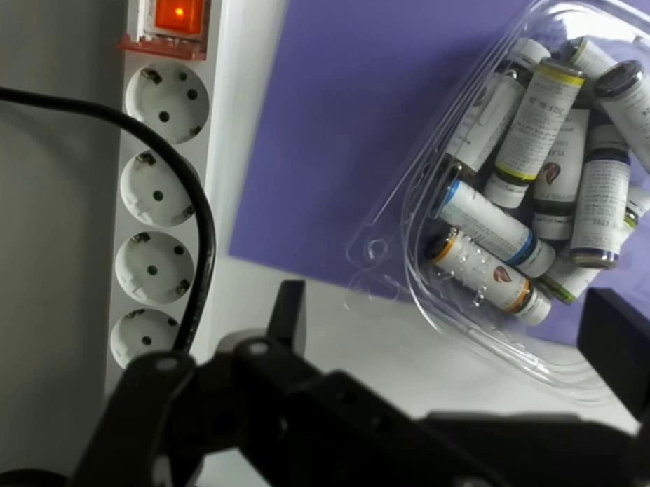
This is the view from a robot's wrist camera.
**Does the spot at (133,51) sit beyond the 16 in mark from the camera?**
no

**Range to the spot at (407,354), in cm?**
It's about 32.6 cm away.

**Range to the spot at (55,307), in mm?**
Looks like 318 mm.

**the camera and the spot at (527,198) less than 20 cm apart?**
no

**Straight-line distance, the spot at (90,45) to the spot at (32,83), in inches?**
Looks like 1.5 in.

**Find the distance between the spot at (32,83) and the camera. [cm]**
The camera is 29.2 cm from the spot at (32,83).

